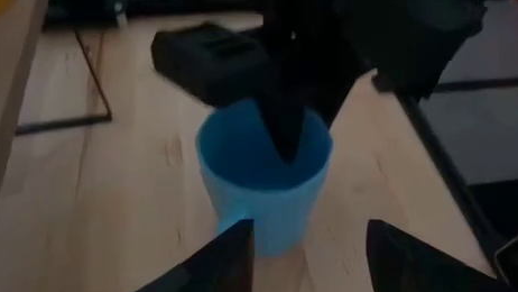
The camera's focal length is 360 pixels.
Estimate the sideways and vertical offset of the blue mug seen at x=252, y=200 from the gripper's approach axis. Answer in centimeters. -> Left 2.8 centimeters, down 2.8 centimeters.
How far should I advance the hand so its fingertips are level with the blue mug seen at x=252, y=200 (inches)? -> 3.7 inches.
